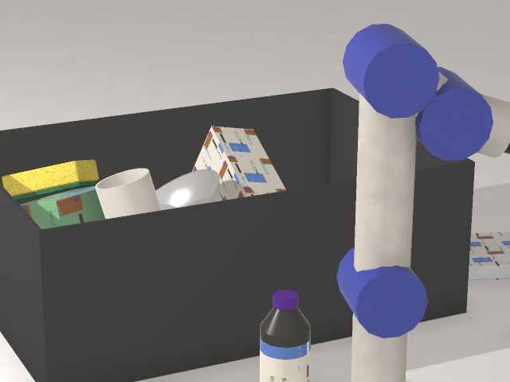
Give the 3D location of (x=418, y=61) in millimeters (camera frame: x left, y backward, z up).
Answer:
(-166, -1450, 131)

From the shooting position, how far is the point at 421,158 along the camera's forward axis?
2023 mm

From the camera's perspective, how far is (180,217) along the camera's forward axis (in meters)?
1.741

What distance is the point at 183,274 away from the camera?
69.61 inches

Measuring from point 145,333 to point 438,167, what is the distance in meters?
0.445

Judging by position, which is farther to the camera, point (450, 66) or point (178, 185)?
point (450, 66)

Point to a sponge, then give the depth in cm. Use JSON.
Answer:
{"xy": [51, 180], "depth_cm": 194.3}

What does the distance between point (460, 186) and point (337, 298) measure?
22.3 centimetres

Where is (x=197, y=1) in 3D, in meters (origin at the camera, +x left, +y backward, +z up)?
(0.155, -3.853, 0.508)

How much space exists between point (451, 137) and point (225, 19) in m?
2.215

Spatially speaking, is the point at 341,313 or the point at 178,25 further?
the point at 178,25

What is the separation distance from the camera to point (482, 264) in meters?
2.084

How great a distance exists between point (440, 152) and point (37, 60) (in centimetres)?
191.2

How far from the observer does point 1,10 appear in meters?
3.748

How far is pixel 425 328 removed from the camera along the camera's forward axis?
1.933 meters

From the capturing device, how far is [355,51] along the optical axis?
4.895 feet

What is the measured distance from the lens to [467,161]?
6.253ft

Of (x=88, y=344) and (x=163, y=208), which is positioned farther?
(x=163, y=208)
